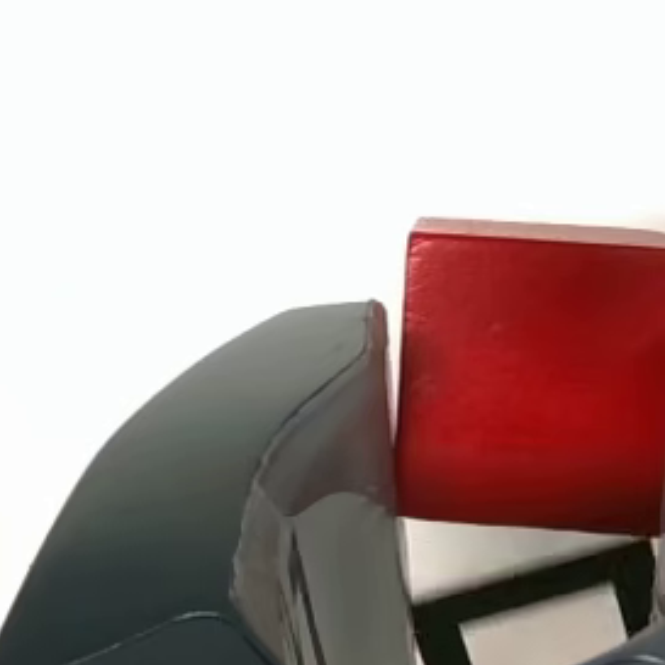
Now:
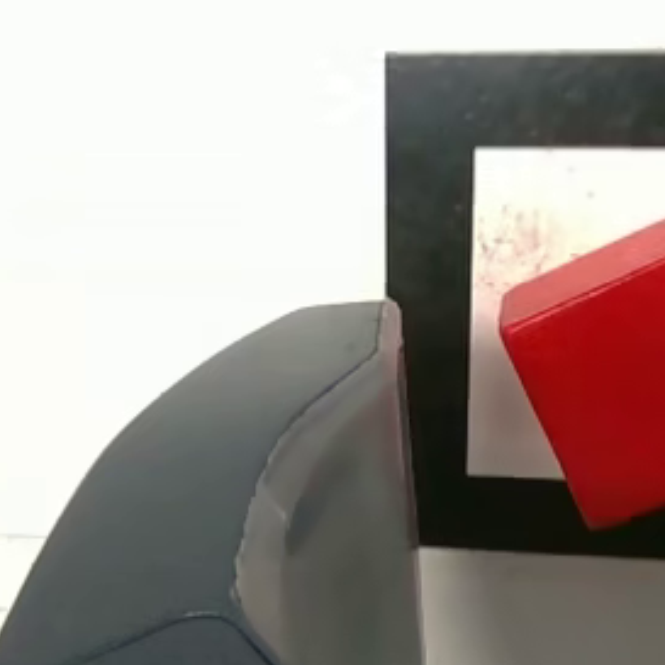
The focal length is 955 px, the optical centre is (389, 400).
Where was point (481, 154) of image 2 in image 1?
[465, 632]
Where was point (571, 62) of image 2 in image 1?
[495, 580]
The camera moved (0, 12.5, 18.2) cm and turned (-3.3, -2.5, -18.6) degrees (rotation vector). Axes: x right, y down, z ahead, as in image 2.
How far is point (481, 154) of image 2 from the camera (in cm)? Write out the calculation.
In image 1: (465, 632)
Lens distortion: small
Corrected for the turn = (465, 632) rotated by (3.3, 2.5, 18.6) degrees = (437, 595)
Shift in y = 595 - 154 = 441 px
Pixels from centre = 595 - 400 = 195 px
Depth = (focal length × move down - pixels from centre × move ahead) / shift = (955 × 12.5 - 195 × 18.2) / 441 = (11937.5 - 3549) / 441 = 8388.5 / 441 = 19.0 cm
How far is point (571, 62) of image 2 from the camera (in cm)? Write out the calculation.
In image 1: (495, 580)
Lens distortion: small
Corrected for the turn = (495, 580) rotated by (3.3, 2.5, 18.6) degrees = (481, 556)
Shift in y = 556 - 62 = 494 px
Pixels from centre = 556 - 400 = 156 px
Depth = (focal length × move down - pixels from centre × move ahead) / shift = (955 × 12.5 - 156 × 18.2) / 494 = (11937.5 - 2839.2) / 494 = 9098.3 / 494 = 18.4 cm
